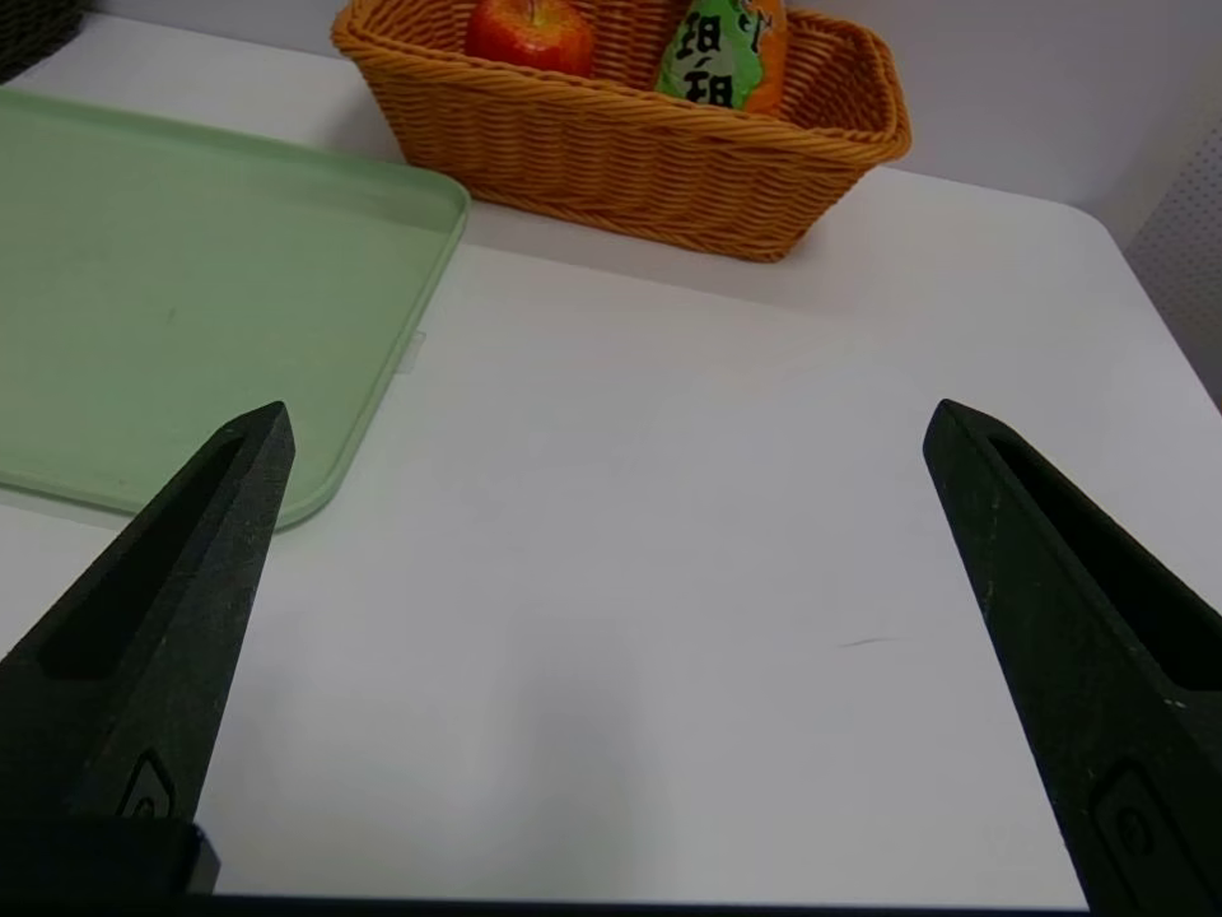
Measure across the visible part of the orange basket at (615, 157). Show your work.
Actual size ≈ 26.6 cm
Edges: (376, 98), (908, 148)
Apparent size = √((908 − 376)² + (148 − 98)²) = 534 px
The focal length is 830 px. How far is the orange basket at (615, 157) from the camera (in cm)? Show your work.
Depth = focal length × actual size ÷ apparent size = 830 × 26.6 ÷ 534 = 41.3 cm
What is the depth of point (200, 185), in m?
0.444
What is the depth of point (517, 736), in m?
0.249
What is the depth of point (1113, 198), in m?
0.573
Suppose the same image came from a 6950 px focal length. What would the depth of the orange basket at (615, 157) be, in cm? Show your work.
Depth = focal length × actual size ÷ apparent size = 6950 × 26.6 ÷ 534 = 346.2 cm
